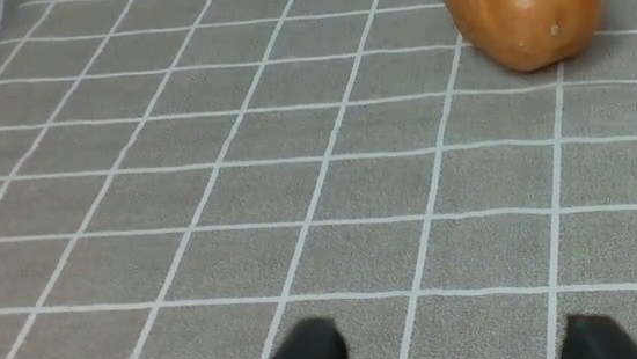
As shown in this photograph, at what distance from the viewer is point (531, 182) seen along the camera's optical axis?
0.38 meters

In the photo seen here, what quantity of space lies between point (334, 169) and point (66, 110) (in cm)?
15.1

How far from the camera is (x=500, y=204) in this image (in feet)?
1.23

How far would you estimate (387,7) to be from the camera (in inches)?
19.93

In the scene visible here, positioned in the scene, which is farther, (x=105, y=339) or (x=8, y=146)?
(x=8, y=146)

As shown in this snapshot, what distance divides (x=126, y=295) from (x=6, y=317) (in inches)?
1.75

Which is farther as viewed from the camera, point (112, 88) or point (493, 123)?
point (112, 88)

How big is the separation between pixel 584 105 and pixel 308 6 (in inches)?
6.84

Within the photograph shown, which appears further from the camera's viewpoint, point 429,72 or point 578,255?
point 429,72

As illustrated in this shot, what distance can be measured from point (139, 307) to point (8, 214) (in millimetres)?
94

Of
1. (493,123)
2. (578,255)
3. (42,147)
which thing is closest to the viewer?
(578,255)

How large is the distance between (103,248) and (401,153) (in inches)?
4.70

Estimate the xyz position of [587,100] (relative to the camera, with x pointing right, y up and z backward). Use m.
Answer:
(0.108, 0.032, -0.409)

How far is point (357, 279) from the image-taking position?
36.2 cm

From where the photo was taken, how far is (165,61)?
1.695ft

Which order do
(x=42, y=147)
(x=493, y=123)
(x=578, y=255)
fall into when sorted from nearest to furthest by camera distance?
(x=578, y=255), (x=493, y=123), (x=42, y=147)

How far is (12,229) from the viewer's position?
0.43m

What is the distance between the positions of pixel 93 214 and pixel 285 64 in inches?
4.55

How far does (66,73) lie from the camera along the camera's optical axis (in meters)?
0.53

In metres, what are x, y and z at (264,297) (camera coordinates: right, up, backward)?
(-0.018, -0.041, -0.368)

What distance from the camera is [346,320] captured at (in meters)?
0.35

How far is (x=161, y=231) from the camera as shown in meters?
0.41

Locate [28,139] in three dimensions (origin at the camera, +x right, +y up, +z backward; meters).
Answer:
(-0.129, 0.018, -0.487)
